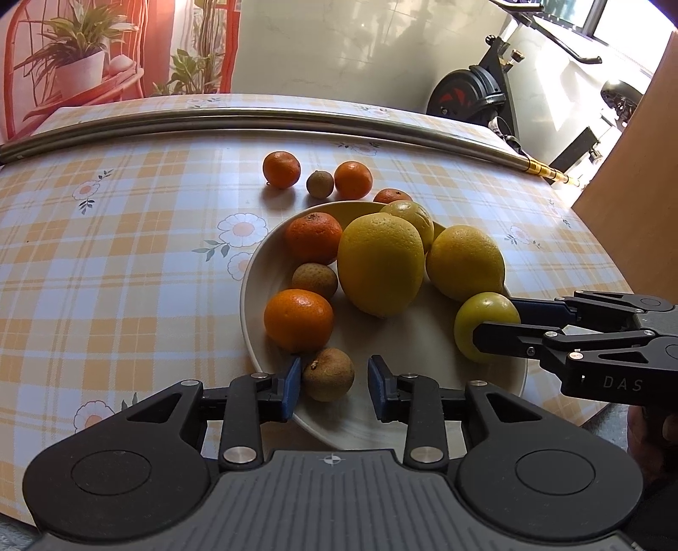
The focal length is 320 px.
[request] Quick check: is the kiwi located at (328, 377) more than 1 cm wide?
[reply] Yes
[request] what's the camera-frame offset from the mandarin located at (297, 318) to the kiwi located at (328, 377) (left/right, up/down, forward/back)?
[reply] 1.6 cm to the right / 2.9 cm down / 0.9 cm back
